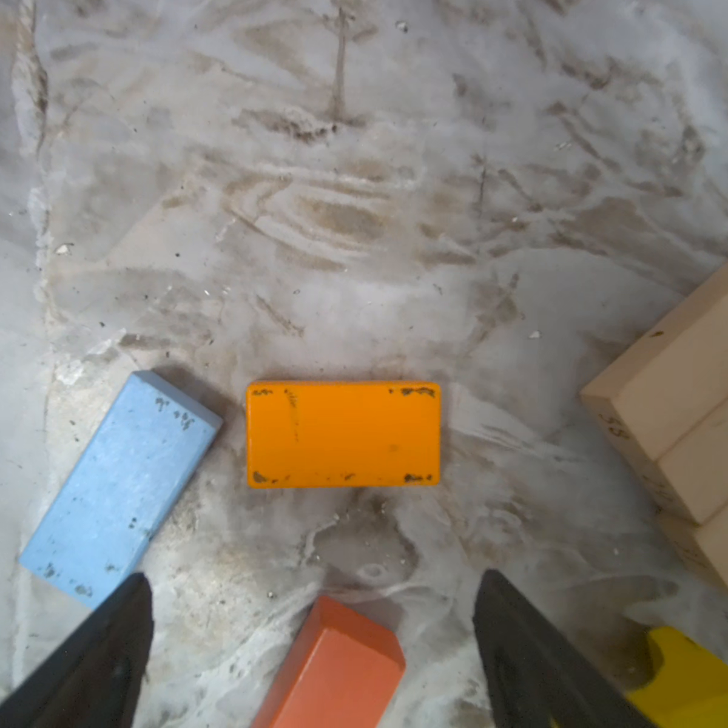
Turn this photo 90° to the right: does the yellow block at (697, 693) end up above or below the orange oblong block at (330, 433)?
below

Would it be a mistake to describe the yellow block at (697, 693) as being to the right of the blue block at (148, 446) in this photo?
no

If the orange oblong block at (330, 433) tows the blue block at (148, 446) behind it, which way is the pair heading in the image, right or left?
right

